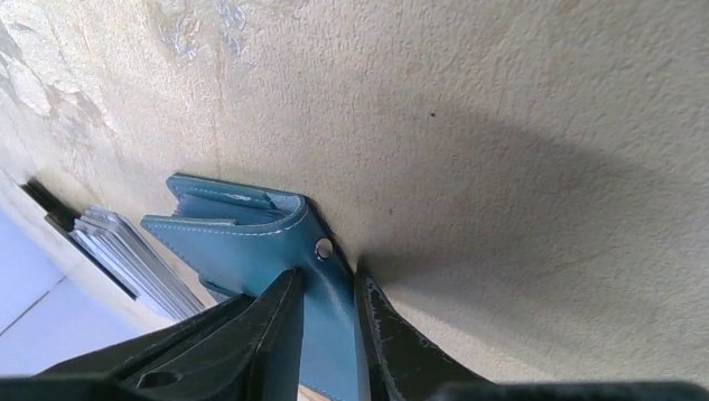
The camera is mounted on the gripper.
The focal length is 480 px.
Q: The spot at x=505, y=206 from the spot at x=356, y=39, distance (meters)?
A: Straight line: 0.042 m.
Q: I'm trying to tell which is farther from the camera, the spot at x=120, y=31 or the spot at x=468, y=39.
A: the spot at x=120, y=31
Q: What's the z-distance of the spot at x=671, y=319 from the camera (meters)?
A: 0.089 m.
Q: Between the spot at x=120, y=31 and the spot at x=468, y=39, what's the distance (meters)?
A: It comes to 0.101 m.
